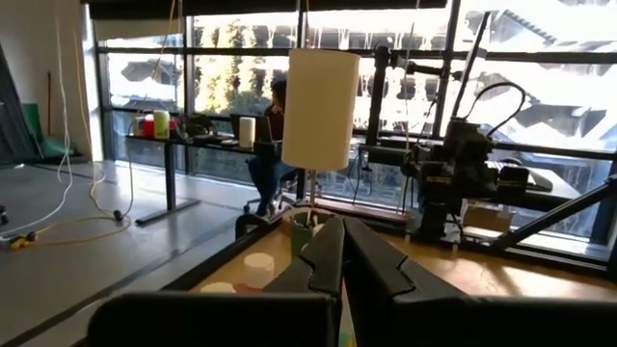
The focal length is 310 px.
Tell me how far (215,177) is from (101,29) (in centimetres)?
262.7

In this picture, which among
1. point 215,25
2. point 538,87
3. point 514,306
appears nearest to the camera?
point 514,306

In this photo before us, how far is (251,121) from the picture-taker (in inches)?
90.67

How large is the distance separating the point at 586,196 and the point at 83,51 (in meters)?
5.451

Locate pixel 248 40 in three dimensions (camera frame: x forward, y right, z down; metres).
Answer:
(3.652, -0.742, -1.596)

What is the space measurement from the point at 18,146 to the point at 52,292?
351.7 cm

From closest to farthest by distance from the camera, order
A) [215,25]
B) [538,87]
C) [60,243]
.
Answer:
[60,243] → [538,87] → [215,25]

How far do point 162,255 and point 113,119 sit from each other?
322.6 cm

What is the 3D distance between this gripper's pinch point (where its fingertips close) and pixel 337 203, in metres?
0.834

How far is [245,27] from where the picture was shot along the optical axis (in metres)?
3.637

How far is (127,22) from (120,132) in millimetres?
1504

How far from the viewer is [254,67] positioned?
366.8 cm

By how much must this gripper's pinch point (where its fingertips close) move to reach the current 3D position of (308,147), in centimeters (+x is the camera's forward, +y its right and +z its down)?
(56.7, -1.7, -8.1)

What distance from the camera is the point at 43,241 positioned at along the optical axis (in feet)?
7.607

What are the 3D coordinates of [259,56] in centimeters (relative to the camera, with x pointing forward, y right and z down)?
(362.7, -60.1, -140.2)

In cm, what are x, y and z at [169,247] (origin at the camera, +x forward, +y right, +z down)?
(239.0, -109.4, 54.2)

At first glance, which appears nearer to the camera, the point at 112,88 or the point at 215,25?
the point at 215,25

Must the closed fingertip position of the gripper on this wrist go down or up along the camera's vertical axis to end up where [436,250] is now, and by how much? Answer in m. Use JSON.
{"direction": "down", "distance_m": 0.149}

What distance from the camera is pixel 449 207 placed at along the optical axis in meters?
0.724

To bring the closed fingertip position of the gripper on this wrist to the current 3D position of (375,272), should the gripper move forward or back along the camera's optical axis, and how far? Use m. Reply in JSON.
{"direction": "back", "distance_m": 0.042}

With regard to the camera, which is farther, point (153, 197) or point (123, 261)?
point (153, 197)

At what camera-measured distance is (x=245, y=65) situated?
12.164 feet

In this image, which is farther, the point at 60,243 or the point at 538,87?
the point at 538,87

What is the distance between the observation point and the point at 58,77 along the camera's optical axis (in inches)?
167.62

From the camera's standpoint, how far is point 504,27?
2870 millimetres

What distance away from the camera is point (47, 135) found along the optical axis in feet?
14.378

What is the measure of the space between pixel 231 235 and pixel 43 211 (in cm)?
178.6
